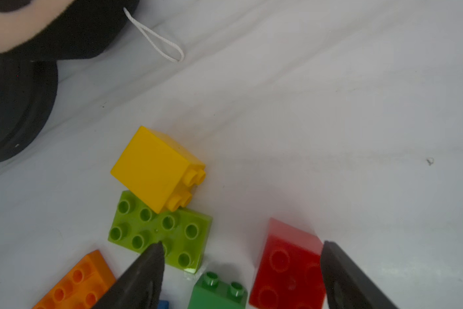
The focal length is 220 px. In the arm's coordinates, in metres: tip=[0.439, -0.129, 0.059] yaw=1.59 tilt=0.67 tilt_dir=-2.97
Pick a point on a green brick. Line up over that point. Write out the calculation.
Green brick: at (214, 304)
Going straight down, the gripper lands at: (253, 230)
Error right in the picture: about -0.022 m
Error up in the picture: about -0.035 m
Picture right, in the arm's axes = (cos(yaw), sin(yaw)) = (cos(1.59), sin(1.59)) = (-0.019, 1.000)
Picture up, in the arm's axes = (-sin(yaw), cos(yaw)) = (-1.000, -0.019)
Move = error right * picture right + error up * picture up = -0.022 * (-0.019, 1.000) + (-0.035) * (-1.000, -0.019) = (0.035, -0.021) m
Target = tip + move = (0.439, -0.129) + (0.035, -0.021) = (0.474, -0.150) m
Distance to move = sqrt(0.035^2 + (-0.021)^2) = 0.041 m
Already lined up (within 0.02 m)? 0.041 >= 0.02, so no
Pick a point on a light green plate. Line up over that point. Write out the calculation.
Light green plate: at (160, 233)
Going straight down, the gripper lands at: (253, 230)
Error right in the picture: about -0.059 m
Error up in the picture: about -0.002 m
Picture right, in the arm's axes = (cos(yaw), sin(yaw)) = (cos(1.59), sin(1.59)) = (-0.019, 1.000)
Picture up, in the arm's axes = (-sin(yaw), cos(yaw)) = (-1.000, -0.019)
Move = error right * picture right + error up * picture up = -0.059 * (-0.019, 1.000) + (-0.002) * (-1.000, -0.019) = (0.003, -0.059) m
Target = tip + move = (0.439, -0.129) + (0.003, -0.059) = (0.442, -0.188) m
Distance to move = sqrt(0.003^2 + (-0.059)^2) = 0.059 m
Already lined up (within 0.02 m)? 0.059 >= 0.02, so no
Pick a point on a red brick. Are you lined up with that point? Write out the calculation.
Red brick: at (289, 276)
Going straight down, the gripper lands at: (253, 230)
Error right in the picture: about 0.020 m
Error up in the picture: about -0.010 m
Picture right, in the arm's axes = (cos(yaw), sin(yaw)) = (cos(1.59), sin(1.59)) = (-0.019, 1.000)
Picture up, in the arm's axes = (-sin(yaw), cos(yaw)) = (-1.000, -0.019)
Move = error right * picture right + error up * picture up = 0.020 * (-0.019, 1.000) + (-0.010) * (-1.000, -0.019) = (0.010, 0.020) m
Target = tip + move = (0.439, -0.129) + (0.010, 0.020) = (0.449, -0.109) m
Distance to move = sqrt(0.010^2 + 0.020^2) = 0.022 m
Lined up (within 0.02 m)? 0.022 >= 0.02, so no
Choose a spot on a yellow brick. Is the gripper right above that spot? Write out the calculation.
Yellow brick: at (156, 168)
Going straight down, the gripper lands at: (253, 230)
Error right in the picture: about -0.051 m
Error up in the picture: about 0.036 m
Picture right, in the arm's axes = (cos(yaw), sin(yaw)) = (cos(1.59), sin(1.59)) = (-0.019, 1.000)
Picture up, in the arm's axes = (-sin(yaw), cos(yaw)) = (-1.000, -0.019)
Move = error right * picture right + error up * picture up = -0.051 * (-0.019, 1.000) + 0.036 * (-1.000, -0.019) = (-0.035, -0.052) m
Target = tip + move = (0.439, -0.129) + (-0.035, -0.052) = (0.404, -0.181) m
Distance to move = sqrt((-0.035)^2 + (-0.052)^2) = 0.063 m
Lined up (within 0.02 m)? 0.063 >= 0.02, so no
